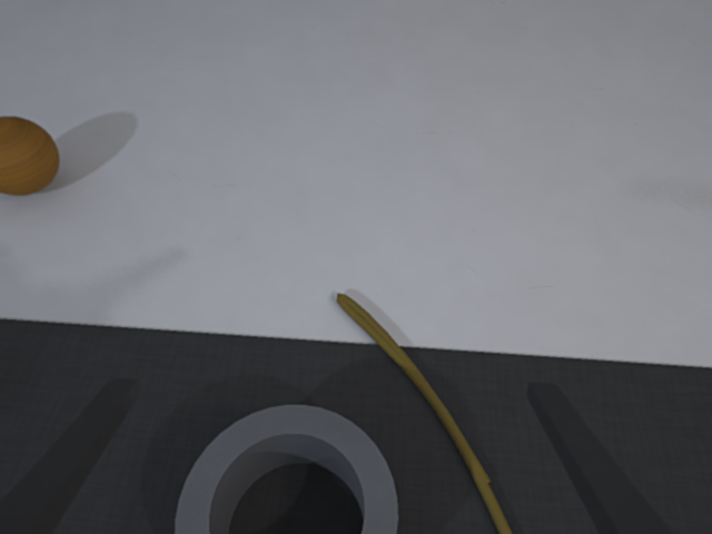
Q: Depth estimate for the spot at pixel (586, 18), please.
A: 656 mm.
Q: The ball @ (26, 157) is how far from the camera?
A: It's roughly 432 mm from the lens.
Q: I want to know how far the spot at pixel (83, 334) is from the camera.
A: About 383 mm from the camera.
